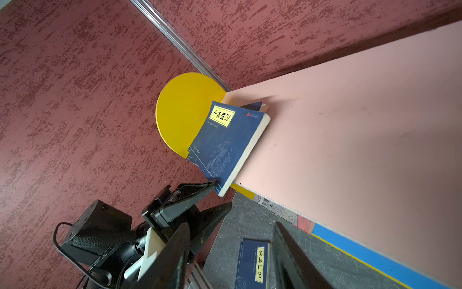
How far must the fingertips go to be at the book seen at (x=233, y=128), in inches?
About 7.8 inches straight-line.
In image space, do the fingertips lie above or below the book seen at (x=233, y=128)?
The fingertips appear below the book seen at (x=233, y=128) in the photo.
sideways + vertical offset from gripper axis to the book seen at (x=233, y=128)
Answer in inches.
Shift 0.5 inches right and 0.8 inches down.
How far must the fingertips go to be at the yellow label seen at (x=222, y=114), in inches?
About 10.1 inches straight-line.
